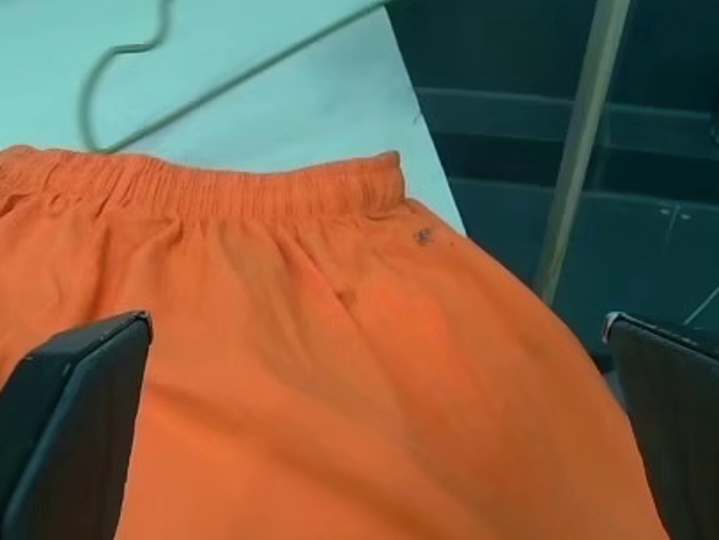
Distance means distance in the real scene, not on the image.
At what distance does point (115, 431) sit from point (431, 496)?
0.168 m

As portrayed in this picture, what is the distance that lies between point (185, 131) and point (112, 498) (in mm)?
374

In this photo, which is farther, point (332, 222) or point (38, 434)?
point (332, 222)

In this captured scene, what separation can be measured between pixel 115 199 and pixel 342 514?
0.204 meters

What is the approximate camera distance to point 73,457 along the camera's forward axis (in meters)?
0.071

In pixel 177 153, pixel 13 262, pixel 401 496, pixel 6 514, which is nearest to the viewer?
pixel 6 514

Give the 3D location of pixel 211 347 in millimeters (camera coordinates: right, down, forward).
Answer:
(-58, 31, 269)

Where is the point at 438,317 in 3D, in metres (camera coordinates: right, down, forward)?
(0.032, 0.021, 0.296)

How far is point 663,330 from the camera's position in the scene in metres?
0.096

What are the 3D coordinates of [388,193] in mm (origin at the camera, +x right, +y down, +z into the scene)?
(13, -37, 346)

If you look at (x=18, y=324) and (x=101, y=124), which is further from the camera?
(x=101, y=124)

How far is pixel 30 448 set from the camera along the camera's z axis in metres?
0.064

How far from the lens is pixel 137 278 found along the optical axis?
1.001 feet

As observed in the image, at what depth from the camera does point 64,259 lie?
318 mm

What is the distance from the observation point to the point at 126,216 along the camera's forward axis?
0.341 m

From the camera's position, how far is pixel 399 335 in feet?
0.943

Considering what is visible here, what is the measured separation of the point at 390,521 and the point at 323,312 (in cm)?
9.6

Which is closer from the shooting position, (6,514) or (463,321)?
(6,514)

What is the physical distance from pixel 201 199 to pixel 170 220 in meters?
0.019

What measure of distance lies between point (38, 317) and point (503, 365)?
19.5cm

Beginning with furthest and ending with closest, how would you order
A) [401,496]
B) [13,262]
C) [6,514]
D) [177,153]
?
[177,153] → [13,262] → [401,496] → [6,514]

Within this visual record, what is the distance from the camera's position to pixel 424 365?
0.911ft

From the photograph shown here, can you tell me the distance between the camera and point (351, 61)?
0.488 metres
